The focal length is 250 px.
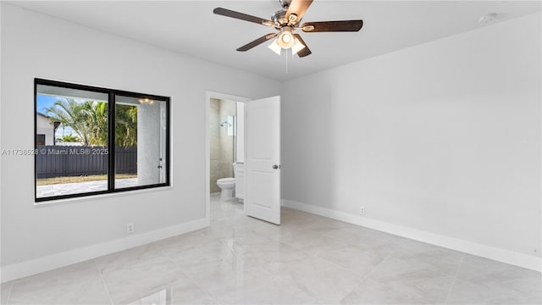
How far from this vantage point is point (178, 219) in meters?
3.72

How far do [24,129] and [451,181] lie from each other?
4.86m

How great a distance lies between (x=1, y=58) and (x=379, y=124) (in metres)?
4.52

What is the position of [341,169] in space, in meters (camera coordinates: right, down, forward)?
(1.23, 0.29, 4.40)

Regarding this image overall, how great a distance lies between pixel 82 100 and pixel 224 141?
4019 millimetres

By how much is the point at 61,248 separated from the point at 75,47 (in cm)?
221

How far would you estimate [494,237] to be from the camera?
292 centimetres

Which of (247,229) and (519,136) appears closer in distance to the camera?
(519,136)

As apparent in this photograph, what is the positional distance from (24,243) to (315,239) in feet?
10.7

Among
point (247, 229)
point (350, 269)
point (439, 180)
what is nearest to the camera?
point (350, 269)

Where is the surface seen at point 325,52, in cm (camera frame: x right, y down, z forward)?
(80, -147, 374)

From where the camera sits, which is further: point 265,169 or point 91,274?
point 265,169

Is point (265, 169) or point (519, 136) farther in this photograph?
point (265, 169)

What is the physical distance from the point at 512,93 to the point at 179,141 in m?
4.16

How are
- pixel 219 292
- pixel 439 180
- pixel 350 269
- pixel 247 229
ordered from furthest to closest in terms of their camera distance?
1. pixel 247 229
2. pixel 439 180
3. pixel 350 269
4. pixel 219 292

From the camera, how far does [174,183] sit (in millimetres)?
3689

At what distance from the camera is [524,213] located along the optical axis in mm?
2752

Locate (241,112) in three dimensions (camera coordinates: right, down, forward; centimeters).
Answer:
(-72, -99, 624)

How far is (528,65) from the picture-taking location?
2725mm

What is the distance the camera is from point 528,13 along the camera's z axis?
2666 mm

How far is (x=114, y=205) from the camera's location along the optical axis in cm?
313

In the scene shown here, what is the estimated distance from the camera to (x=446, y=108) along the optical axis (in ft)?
10.7

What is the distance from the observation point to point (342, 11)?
2570 millimetres
